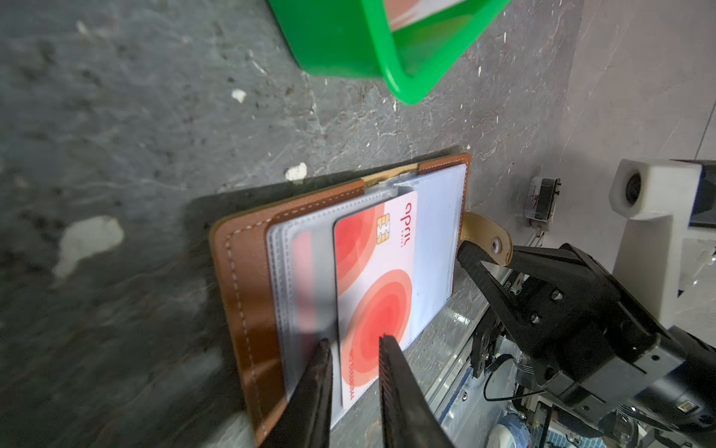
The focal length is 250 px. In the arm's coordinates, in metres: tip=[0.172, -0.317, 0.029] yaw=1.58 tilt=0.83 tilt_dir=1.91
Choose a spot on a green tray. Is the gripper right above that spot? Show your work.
Green tray: at (341, 39)
Going straight down, the gripper lands at: (338, 344)
Gap right in the image ≈ -0.016 m
Gap up in the image ≈ 0.092 m
Image right, in the arm's axes = (cos(yaw), sin(yaw)) = (cos(1.58), sin(1.58)) = (-0.009, 1.000)
Image up, in the arm's axes = (-sin(yaw), cos(yaw)) = (-1.000, -0.009)
Move = gap right × image right + gap up × image up = -0.016 × (-0.009, 1.000) + 0.092 × (-1.000, -0.009) = (-0.092, -0.017) m
New position = tip + move = (0.172, -0.317) + (-0.092, -0.017) = (0.080, -0.334) m
Length of the move = √((-0.092)² + (-0.017)²) = 0.094 m
Lined up (within 0.02 m)? 0.094 ≥ 0.02, so no
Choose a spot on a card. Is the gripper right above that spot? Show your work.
Card: at (374, 235)
Going straight down, the gripper lands at: (338, 344)
Gap right in the image ≈ 0.018 m
Gap up in the image ≈ 0.039 m
Image right, in the arm's axes = (cos(yaw), sin(yaw)) = (cos(1.58), sin(1.58)) = (-0.009, 1.000)
Image up, in the arm's axes = (-sin(yaw), cos(yaw)) = (-1.000, -0.009)
Move = gap right × image right + gap up × image up = 0.018 × (-0.009, 1.000) + 0.039 × (-1.000, -0.009) = (-0.039, 0.018) m
New position = tip + move = (0.172, -0.317) + (-0.039, 0.018) = (0.133, -0.299) m
Length of the move = √((-0.039)² + 0.018²) = 0.043 m
Lined up (within 0.02 m)? 0.043 ≥ 0.02, so no
